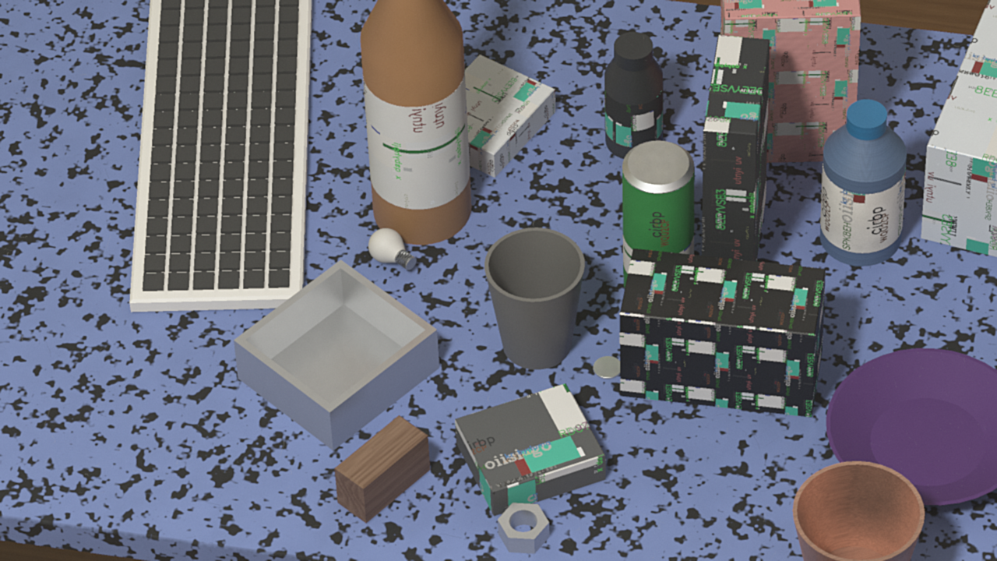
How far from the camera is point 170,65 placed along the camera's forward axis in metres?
3.336

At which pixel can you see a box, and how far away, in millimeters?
(735, 149), 3065 millimeters

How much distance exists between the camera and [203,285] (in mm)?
3177

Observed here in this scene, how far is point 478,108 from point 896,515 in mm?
523

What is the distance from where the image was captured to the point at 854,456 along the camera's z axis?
305.0 cm

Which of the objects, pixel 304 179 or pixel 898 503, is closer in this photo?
pixel 898 503

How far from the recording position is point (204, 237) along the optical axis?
3.210m

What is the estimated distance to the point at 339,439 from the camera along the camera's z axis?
3084mm

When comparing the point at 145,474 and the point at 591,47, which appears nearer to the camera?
the point at 145,474

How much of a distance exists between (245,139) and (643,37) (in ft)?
1.060

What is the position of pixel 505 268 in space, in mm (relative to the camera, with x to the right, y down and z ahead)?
(5, -9, 3119)

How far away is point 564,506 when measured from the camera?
3.044 meters

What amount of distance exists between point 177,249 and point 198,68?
19.4 cm

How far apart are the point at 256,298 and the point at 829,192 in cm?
43.8

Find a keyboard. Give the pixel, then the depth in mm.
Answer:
(223, 156), 3271 mm

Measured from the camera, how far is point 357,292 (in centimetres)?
315.2

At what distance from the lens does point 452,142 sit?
10.351 ft

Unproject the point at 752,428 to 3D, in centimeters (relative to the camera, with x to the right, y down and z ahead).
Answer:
(18.6, 10.8, 308.9)
